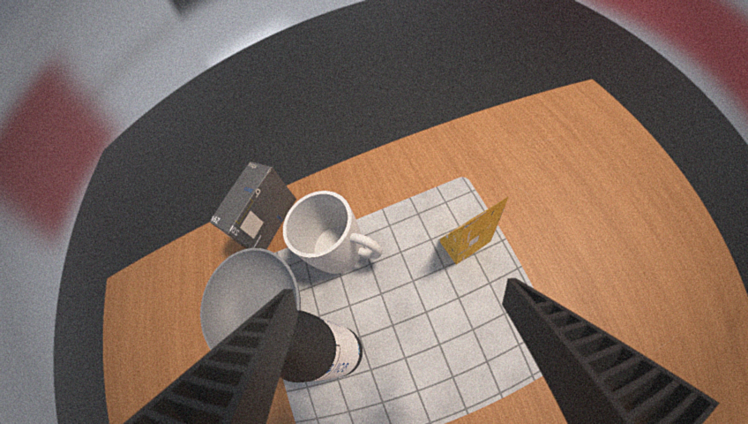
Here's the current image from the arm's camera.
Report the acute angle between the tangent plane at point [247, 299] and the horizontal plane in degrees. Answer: approx. 2 degrees
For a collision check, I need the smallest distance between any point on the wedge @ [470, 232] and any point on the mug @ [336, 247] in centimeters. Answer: approx. 6.8 cm
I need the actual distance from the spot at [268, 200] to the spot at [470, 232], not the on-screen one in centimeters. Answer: approx. 25.1 cm
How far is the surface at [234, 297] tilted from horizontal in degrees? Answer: approx. 35 degrees
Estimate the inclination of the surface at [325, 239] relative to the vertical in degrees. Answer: approx. 89 degrees
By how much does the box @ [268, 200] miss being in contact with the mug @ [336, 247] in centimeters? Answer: approx. 6.0 cm
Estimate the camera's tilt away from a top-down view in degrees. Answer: approx. 32 degrees
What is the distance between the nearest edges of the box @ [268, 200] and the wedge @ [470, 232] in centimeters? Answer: approx. 21.2 cm
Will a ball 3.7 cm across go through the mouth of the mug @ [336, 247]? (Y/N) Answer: Y
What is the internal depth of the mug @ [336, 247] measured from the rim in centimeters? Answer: approx. 6.8 cm
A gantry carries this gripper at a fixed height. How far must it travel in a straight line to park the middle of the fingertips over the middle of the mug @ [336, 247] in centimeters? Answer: approx. 15.0 cm
